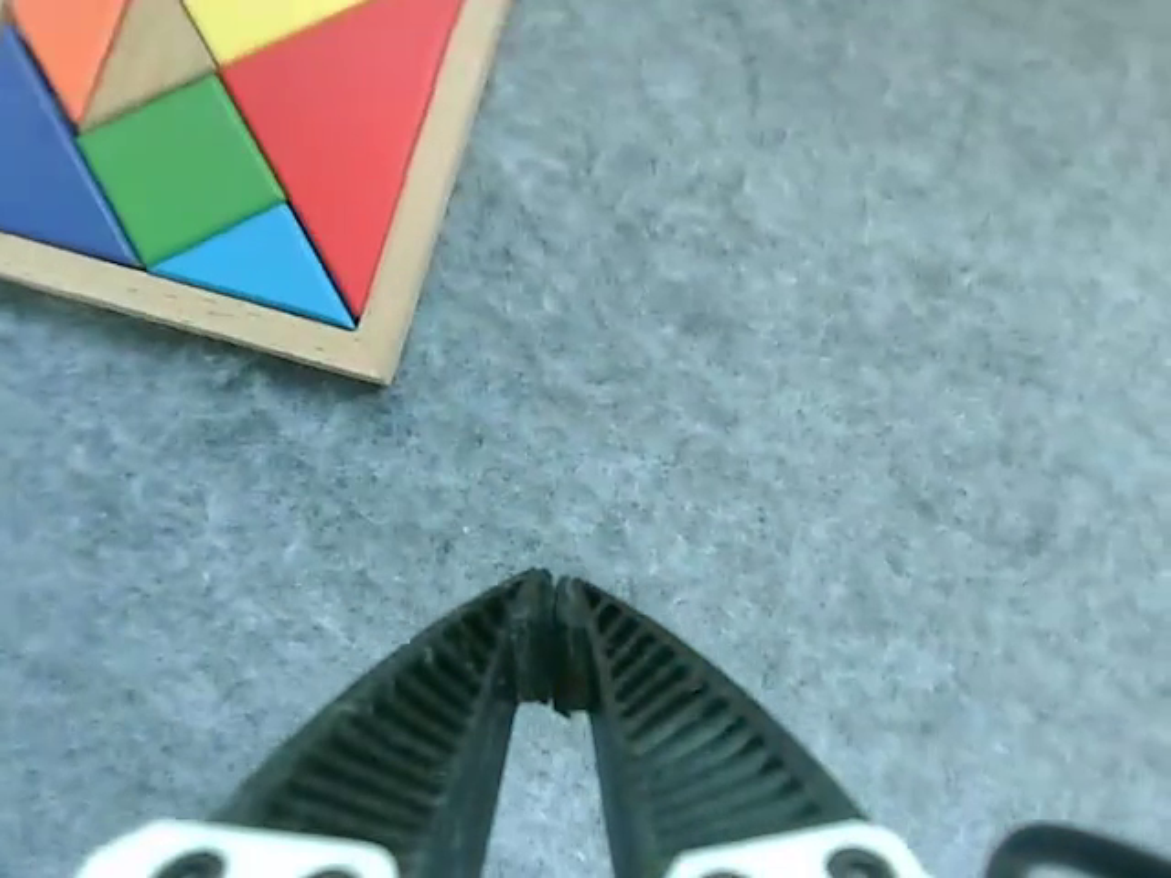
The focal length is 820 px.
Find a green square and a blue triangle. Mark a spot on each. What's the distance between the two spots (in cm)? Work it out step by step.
Green square: pixel (180, 169), depth: about 18.9 cm
Blue triangle: pixel (262, 260), depth: about 18.9 cm
Offset in the image plane: about 2.8 cm
Depth offset = 18.9 - 18.9 = 0.0 cm
Total distance = sqrt(offset in the image plane^2 + depth offset^2) = sqrt(2.8^2 + 0.0^2) = 2.8 cm
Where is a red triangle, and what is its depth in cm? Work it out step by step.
Pixel: (335, 96)
Edges: (236, 103), (409, 158)
Size in pixels = sqrt((409 - 236)^2 + (158 - 103)^2) = 182 px
True size: about 4.1 cm
Distance = focal length * true size / size in pixels = 820 * 4.1 / 182 = 18.5 cm
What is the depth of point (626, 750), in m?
0.089
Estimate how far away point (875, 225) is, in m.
0.216
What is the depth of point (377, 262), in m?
0.193
